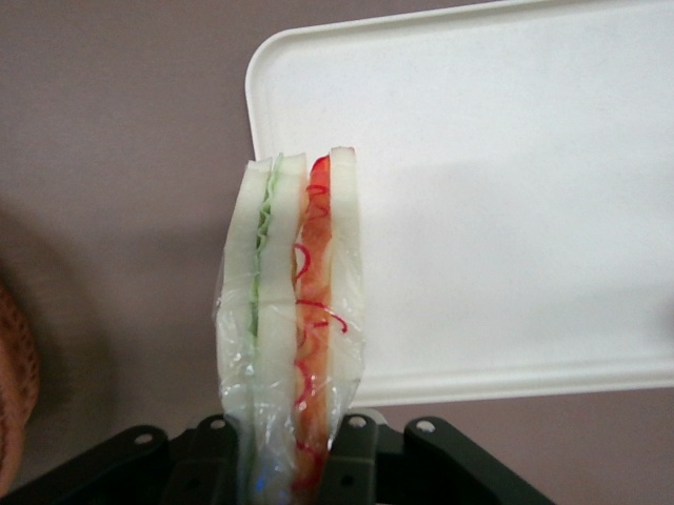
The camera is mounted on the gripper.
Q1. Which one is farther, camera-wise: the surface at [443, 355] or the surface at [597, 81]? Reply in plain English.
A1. The surface at [443, 355].

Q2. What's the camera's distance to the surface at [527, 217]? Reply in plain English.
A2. Estimated at 28.3 cm.

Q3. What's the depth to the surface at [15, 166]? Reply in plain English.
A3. Its depth is about 29.7 cm.

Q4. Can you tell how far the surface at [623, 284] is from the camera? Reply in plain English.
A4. 29.1 cm or so.

